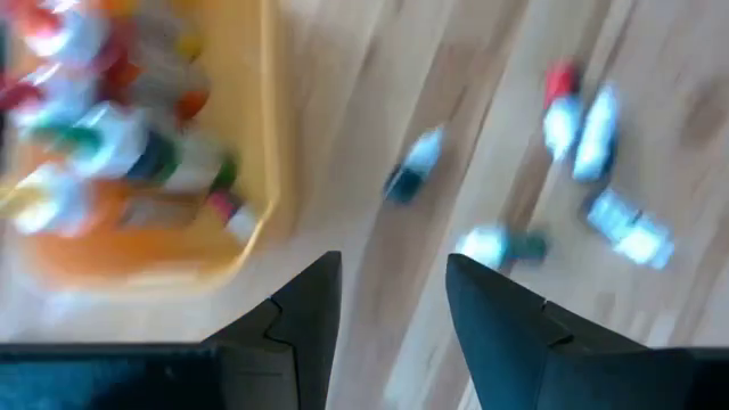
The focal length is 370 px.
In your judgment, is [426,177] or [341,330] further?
[341,330]

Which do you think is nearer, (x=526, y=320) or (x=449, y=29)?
(x=526, y=320)

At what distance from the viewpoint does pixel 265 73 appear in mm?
201

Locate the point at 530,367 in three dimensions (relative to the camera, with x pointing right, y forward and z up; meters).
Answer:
(0.029, 0.065, -0.028)

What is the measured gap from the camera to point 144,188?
0.202 metres

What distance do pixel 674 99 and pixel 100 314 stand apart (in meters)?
0.406

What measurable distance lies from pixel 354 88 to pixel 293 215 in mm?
93

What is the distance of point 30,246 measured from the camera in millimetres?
204

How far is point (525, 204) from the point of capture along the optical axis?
0.217m

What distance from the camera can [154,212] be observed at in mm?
224

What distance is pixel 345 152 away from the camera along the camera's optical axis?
0.243 metres

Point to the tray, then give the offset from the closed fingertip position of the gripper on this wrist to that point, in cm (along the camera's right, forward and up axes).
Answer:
[171,246], offset (-14.0, 13.5, -0.6)

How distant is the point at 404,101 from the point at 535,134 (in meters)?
0.082

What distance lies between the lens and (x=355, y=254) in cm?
23.8

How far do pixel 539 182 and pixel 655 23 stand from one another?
0.109 m

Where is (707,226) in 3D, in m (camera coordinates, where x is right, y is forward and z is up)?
(0.184, 0.197, -0.009)

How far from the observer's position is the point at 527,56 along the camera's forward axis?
0.723 feet

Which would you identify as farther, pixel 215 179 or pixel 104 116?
pixel 215 179
